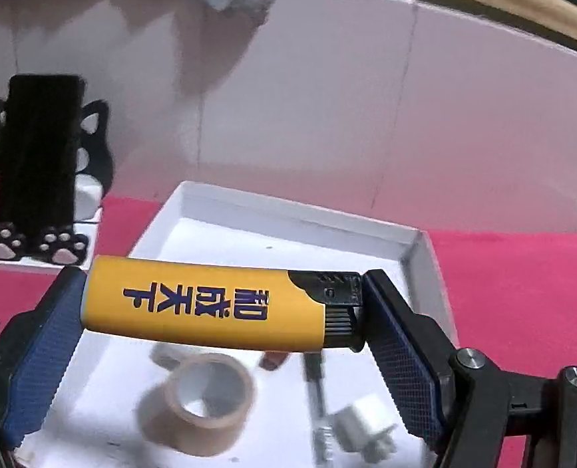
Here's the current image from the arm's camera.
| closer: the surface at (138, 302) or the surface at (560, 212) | The surface at (138, 302) |
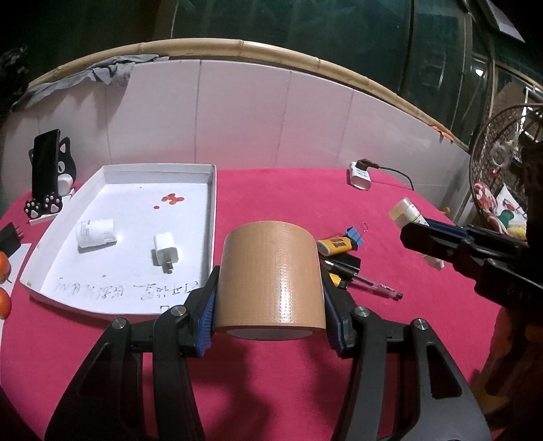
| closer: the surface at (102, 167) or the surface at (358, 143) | The surface at (102, 167) |
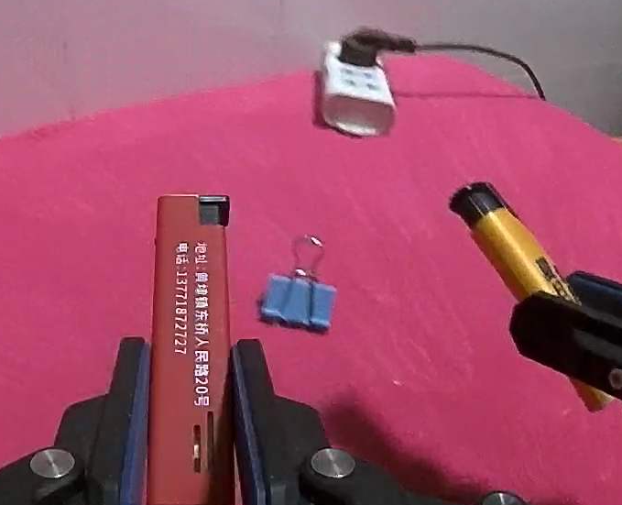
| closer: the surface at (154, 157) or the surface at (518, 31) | The surface at (154, 157) |
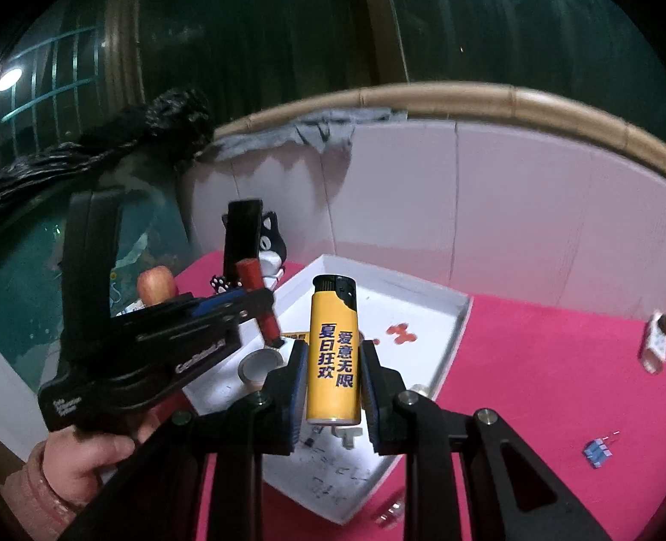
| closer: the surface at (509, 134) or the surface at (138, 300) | The surface at (509, 134) |
